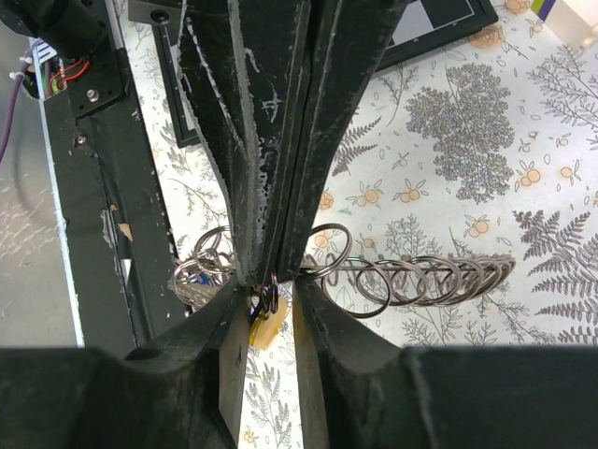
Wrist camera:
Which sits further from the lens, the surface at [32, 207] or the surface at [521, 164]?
The surface at [32, 207]
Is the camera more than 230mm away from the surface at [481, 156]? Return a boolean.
True
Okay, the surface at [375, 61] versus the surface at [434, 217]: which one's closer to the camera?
The surface at [375, 61]
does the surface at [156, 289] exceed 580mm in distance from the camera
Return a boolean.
False
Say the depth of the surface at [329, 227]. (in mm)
368mm
